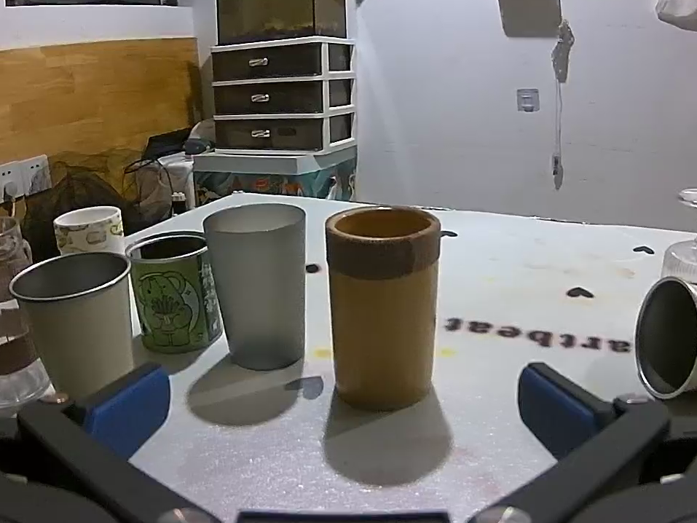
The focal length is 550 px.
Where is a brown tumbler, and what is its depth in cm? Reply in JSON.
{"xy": [382, 251], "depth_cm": 30.4}
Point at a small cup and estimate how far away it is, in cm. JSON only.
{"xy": [678, 327], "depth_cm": 33.5}
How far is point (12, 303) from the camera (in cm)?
32.2
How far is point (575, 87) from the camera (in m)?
1.170
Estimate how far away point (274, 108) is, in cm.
129.8
